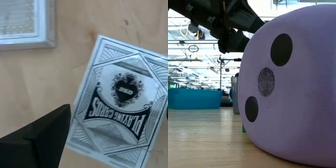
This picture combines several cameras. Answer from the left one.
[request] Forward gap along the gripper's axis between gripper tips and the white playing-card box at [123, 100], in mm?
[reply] 7
